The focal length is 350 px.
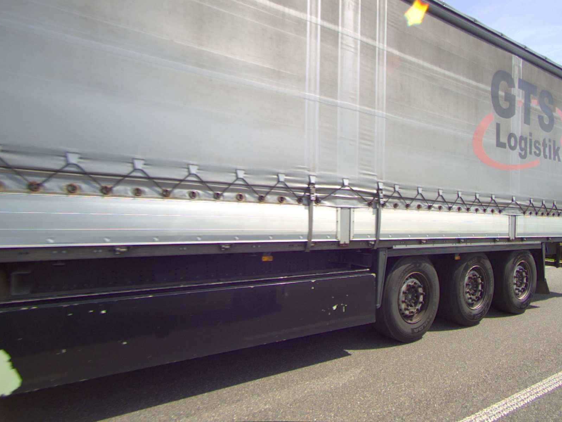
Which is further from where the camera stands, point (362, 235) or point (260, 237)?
point (362, 235)

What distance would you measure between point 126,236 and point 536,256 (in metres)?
6.68

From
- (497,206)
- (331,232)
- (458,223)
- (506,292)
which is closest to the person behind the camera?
(331,232)

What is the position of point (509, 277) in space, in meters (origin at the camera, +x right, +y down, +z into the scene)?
(3.66, 1.02, 5.56)

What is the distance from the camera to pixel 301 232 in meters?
3.25

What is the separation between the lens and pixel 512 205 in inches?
209

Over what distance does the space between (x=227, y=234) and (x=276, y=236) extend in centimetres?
47

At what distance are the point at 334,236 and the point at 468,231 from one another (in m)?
2.45

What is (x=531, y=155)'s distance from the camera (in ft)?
18.5

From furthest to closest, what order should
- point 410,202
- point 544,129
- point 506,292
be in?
1. point 544,129
2. point 506,292
3. point 410,202

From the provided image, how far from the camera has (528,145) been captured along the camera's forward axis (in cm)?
551

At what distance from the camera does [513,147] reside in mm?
5323

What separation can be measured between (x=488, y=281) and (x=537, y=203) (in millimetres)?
1692

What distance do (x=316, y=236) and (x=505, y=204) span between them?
3556 millimetres

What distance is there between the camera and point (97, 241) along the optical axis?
240 centimetres

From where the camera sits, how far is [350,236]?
11.9ft

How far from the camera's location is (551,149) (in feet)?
19.3

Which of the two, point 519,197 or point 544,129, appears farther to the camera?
point 544,129

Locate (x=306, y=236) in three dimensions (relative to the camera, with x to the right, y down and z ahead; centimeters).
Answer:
(24, 23, 328)

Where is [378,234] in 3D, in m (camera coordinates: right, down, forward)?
(1.07, 0.25, 3.83)

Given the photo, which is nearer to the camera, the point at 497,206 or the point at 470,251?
the point at 497,206

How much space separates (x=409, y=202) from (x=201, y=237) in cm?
245

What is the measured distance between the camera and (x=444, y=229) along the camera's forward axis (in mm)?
4324
